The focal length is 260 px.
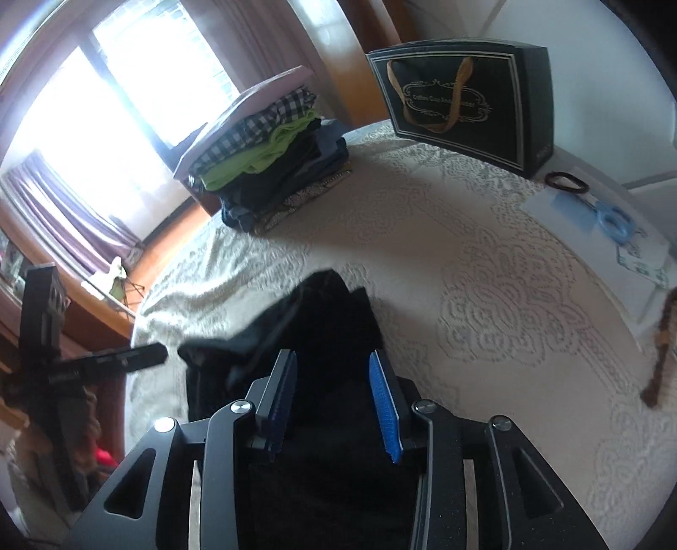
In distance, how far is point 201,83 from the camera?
1.028m

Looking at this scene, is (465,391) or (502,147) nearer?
(465,391)

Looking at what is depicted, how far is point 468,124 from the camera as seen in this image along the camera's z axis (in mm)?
245

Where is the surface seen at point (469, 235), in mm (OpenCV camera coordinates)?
(134, -50, 226)

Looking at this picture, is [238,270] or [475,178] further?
[238,270]

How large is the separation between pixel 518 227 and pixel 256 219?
0.340 meters

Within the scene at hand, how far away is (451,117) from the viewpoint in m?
0.258

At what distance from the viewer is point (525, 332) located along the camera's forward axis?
15.5 centimetres

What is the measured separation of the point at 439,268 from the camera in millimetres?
221

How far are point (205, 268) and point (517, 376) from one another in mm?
437

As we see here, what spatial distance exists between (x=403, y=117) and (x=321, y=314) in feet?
1.074

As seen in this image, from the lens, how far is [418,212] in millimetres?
271

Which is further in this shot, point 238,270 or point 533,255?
point 238,270

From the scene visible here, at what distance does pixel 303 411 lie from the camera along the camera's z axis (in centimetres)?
18.5

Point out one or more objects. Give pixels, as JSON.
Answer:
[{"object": "hair tie", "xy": [567, 180]}]

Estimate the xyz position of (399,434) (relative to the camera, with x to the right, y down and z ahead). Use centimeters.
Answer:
(2.0, 4.6, 7.0)

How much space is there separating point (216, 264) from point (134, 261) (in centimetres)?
374.1

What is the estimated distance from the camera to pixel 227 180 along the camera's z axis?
11.93 inches
